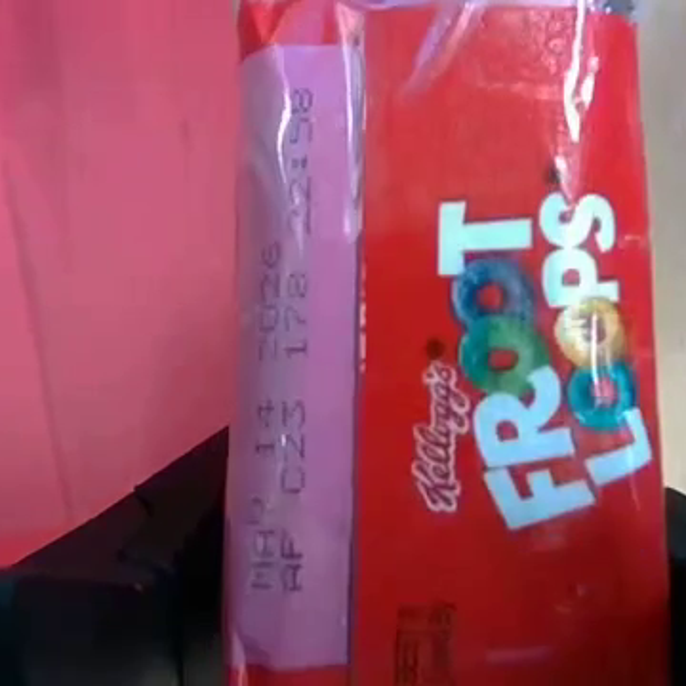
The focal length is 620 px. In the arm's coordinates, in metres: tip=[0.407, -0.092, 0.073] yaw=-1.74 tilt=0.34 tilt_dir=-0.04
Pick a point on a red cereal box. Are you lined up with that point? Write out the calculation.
Red cereal box: at (446, 532)
Where the gripper would land: (392, 445)
Offset right in the image: about 0.001 m
Offset up in the image: about 0.003 m
Image right, in the arm's axes = (cos(yaw), sin(yaw)) = (cos(-1.74), sin(-1.74)) = (-0.168, -0.986)
Image up, in the arm's axes = (-sin(yaw), cos(yaw)) = (0.986, -0.168)
Move = offset right * image right + offset up * image up = 0.001 * (-0.168, -0.986) + 0.003 * (0.986, -0.168) = (0.003, -0.001) m
Target = tip + move = (0.407, -0.092) + (0.003, -0.001) = (0.410, -0.093) m
Distance to move = sqrt(0.003^2 + (-0.001)^2) = 0.003 m
Lined up (within 0.02 m)? 0.003 < 0.02, so yes
